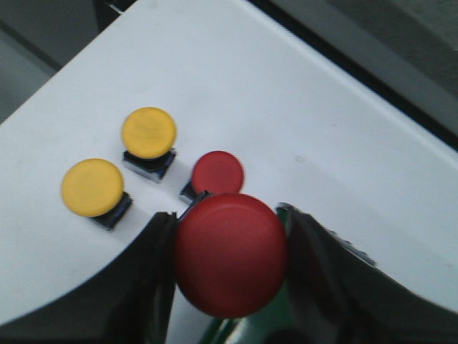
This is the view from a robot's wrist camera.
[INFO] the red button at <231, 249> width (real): 1.4 inches
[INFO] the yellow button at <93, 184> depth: 9.0 inches
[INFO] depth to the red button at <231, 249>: 4.3 inches
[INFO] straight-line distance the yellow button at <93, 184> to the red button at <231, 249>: 5.9 inches
